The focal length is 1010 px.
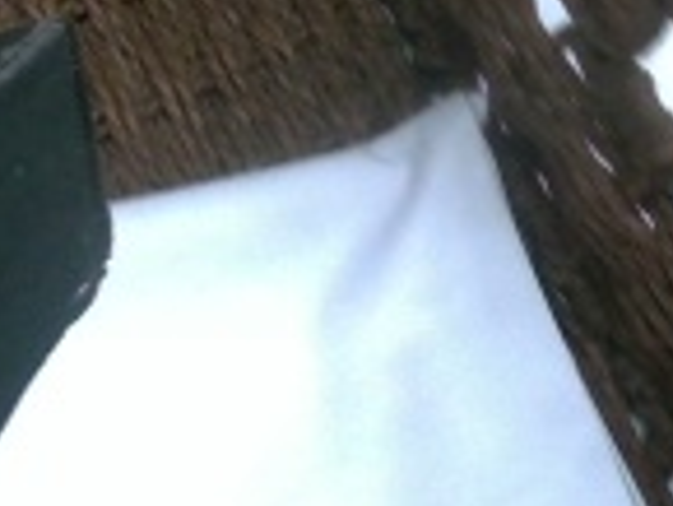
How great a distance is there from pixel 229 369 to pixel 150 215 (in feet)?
0.110

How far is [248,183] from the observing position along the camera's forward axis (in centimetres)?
20.6

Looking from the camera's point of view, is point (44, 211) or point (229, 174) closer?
point (44, 211)

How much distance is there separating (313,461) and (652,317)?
0.220 ft

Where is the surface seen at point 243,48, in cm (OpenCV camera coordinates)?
(-2.0, -4.5, 22.4)

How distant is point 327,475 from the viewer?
7.46 inches

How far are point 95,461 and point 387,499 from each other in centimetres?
5.1

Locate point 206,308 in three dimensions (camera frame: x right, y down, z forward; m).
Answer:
(-0.023, 0.010, 0.199)

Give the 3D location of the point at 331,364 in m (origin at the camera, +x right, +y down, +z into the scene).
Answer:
(0.000, 0.020, 0.194)

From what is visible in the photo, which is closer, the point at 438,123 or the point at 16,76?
the point at 16,76

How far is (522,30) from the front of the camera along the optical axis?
0.577ft

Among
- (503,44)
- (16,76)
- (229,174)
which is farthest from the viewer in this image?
(229,174)

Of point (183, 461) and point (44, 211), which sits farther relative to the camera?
point (183, 461)

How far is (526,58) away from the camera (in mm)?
177

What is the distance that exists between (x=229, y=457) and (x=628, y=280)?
79 mm

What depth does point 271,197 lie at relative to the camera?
20.5 cm

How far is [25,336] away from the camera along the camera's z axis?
3.30 inches

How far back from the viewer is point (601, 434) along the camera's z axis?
191 millimetres

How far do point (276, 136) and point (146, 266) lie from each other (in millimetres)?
39

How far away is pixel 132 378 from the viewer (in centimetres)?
19.5

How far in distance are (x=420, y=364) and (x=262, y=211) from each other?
0.043m

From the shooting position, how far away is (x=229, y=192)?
0.205 meters

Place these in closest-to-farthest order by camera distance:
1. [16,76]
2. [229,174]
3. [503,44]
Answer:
[16,76], [503,44], [229,174]
